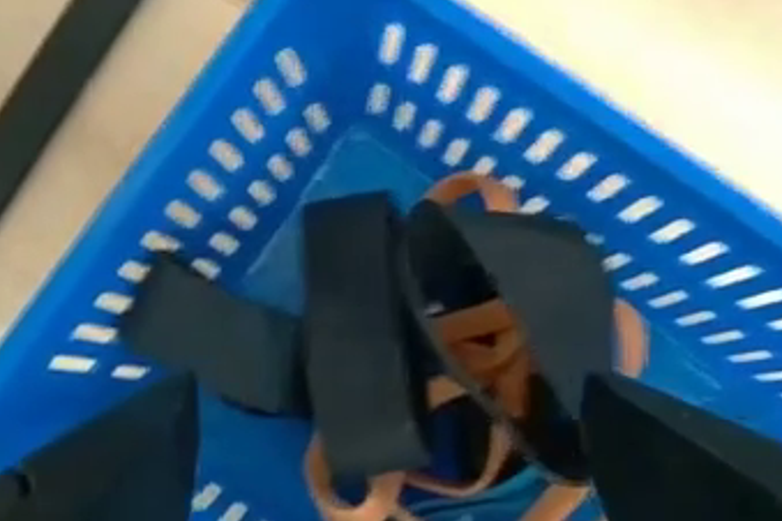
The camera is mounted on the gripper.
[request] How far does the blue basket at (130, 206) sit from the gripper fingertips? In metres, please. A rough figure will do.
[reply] It's 0.06 metres.
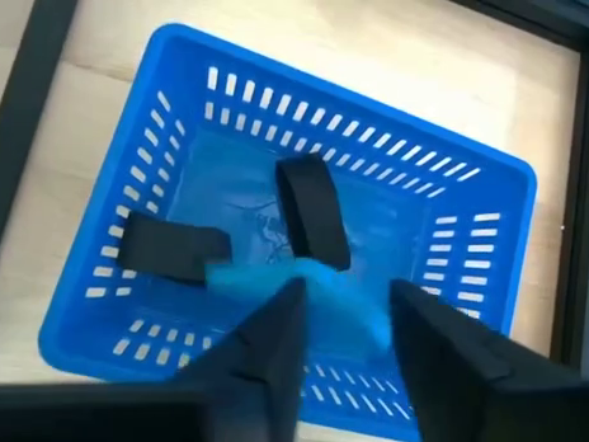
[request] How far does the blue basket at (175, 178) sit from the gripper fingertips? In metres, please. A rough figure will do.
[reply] It's 0.11 metres.
